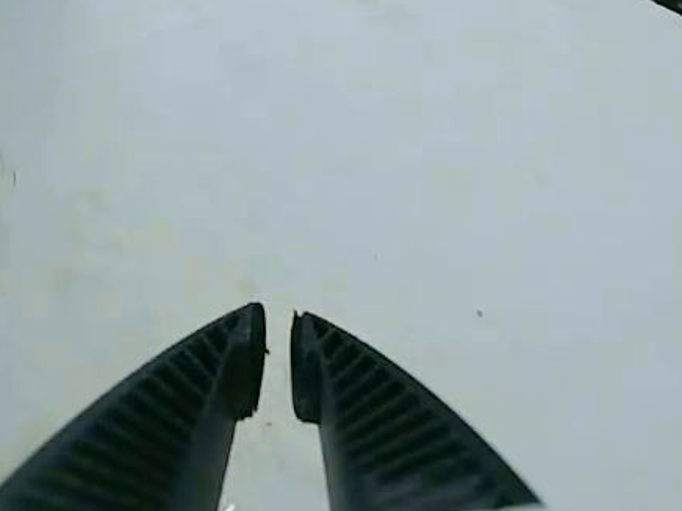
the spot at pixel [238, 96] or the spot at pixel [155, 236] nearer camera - The spot at pixel [155, 236]
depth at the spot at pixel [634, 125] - 15.1 inches
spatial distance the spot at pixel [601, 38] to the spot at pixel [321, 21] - 6.8 inches
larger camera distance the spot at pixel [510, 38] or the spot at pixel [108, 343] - The spot at pixel [510, 38]
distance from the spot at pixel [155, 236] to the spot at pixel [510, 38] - 10.1 inches
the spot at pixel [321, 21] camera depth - 16.5 inches
